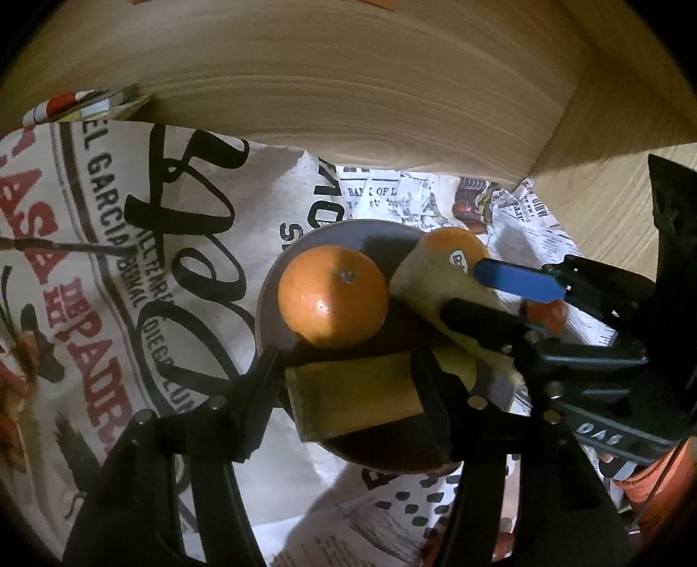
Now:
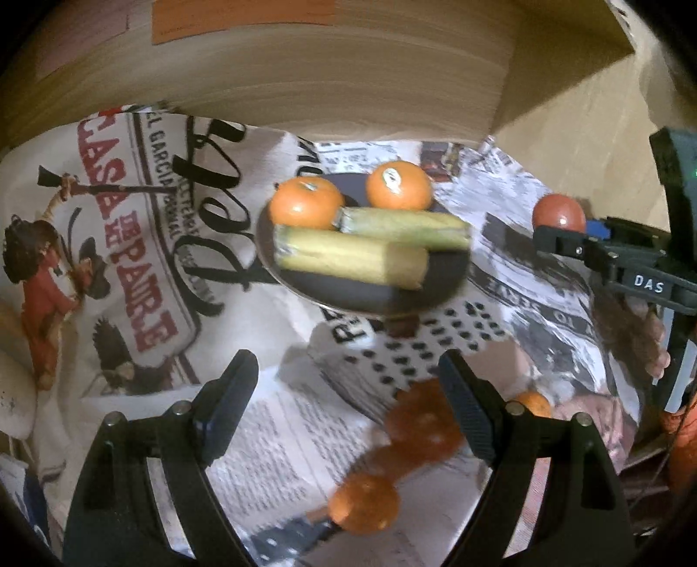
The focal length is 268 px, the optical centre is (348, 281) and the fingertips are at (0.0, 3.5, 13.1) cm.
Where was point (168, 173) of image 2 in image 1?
[120, 226]
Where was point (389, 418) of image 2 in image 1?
[420, 556]
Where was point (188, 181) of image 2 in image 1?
[153, 234]
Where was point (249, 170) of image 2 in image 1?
[247, 207]
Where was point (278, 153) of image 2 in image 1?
[289, 181]
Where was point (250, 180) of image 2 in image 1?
[248, 221]
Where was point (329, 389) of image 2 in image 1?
[360, 538]
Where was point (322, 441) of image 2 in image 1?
out of view
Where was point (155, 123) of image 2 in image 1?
[96, 140]
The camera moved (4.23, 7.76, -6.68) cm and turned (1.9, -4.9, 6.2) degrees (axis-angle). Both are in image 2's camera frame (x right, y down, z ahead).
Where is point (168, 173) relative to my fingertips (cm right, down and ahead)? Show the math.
Match in image 1: (120, 226)
Lens distortion: too large to triangulate
Depth by eye ≈ 17.3 cm
Right of the camera ≈ -15.0 cm
Down from the camera ≈ -9.0 cm
Offset = (right, down, depth) - fingertips = (-15.0, -9.0, 17.3) - (0.0, 3.5, 13.1) = (-15.0, -12.5, 4.2) cm
Between the fingers? no
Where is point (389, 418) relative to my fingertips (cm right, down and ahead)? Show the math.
Match in image 1: (420, 556)
Lens distortion: too large to triangulate
Depth by eye ≈ 13.0 cm
Right of the camera ≈ 2.2 cm
Down from the camera ≈ 7.4 cm
Offset = (right, down, depth) - fingertips = (2.2, 7.4, 13.0) - (0.0, 3.5, 13.1) = (2.2, 3.9, -0.1) cm
Between the fingers? no
